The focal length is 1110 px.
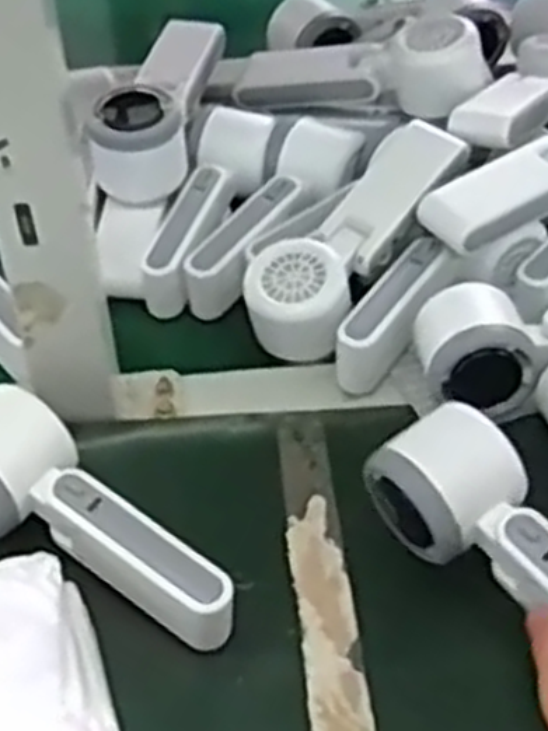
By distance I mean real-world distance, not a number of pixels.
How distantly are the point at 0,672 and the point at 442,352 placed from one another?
26.2cm

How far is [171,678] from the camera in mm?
490

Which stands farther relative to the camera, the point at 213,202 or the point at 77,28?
the point at 77,28

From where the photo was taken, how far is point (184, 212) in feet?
2.218

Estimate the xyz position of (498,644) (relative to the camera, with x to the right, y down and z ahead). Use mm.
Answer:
(101, 126, 498)

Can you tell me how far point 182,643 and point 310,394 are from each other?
165 millimetres

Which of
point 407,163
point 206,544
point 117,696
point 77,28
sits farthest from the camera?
point 77,28

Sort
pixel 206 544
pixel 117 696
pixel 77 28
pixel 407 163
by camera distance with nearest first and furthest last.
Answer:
pixel 117 696 → pixel 206 544 → pixel 407 163 → pixel 77 28

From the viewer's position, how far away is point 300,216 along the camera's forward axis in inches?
26.32

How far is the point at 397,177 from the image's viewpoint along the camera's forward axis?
64.9 cm

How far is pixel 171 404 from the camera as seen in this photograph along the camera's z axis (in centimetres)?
60.4

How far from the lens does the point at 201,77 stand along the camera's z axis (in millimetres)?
744

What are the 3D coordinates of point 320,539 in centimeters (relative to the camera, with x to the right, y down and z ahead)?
(2.3, 8.6, 54.5)

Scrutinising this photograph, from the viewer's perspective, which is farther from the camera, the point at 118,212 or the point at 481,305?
the point at 118,212

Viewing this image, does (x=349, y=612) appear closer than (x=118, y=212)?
Yes

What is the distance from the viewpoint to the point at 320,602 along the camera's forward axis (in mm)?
519

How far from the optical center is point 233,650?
50.3cm

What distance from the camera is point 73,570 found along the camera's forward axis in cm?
50.5

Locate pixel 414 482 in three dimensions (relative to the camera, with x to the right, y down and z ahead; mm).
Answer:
(63, 52, 496)

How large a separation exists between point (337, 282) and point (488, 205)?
99mm

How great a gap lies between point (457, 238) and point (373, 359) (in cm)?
8.3

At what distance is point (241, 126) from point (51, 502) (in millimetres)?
316

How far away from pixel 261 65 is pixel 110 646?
42.8 centimetres
